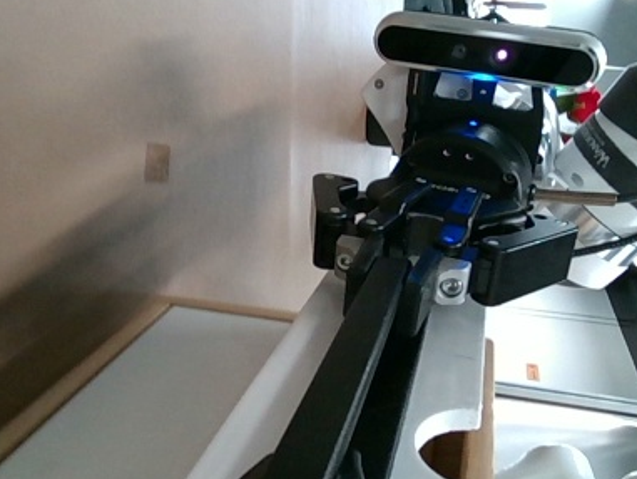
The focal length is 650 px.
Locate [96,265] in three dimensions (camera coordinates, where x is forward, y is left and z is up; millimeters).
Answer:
(341, 115, -13)

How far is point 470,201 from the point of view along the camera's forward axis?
282 millimetres

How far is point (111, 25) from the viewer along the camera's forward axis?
33.0 centimetres

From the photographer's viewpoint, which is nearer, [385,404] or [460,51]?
[385,404]

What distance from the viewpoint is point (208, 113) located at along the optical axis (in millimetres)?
456

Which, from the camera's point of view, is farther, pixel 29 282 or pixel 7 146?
pixel 29 282

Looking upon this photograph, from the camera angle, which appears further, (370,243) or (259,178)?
(259,178)

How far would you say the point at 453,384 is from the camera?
218 millimetres

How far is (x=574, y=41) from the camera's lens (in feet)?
0.92

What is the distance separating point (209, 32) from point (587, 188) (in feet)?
0.91

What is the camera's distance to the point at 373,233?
0.834ft

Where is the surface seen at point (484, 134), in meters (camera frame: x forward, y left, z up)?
(0.303, -0.078, 0.049)

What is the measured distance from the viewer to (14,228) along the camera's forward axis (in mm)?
279

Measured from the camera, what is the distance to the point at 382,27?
0.31 meters

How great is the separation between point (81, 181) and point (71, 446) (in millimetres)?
124

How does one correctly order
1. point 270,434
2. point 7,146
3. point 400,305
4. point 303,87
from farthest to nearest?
point 303,87
point 7,146
point 400,305
point 270,434

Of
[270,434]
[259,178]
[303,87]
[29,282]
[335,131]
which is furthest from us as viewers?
[335,131]

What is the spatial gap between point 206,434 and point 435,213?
14.0cm

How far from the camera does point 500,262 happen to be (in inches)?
10.44

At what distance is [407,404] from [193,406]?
141 millimetres

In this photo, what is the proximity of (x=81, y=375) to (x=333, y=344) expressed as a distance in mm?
198

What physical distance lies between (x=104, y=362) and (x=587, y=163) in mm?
325

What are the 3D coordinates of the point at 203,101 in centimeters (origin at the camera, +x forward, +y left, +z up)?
(44.7, 7.8, 9.4)
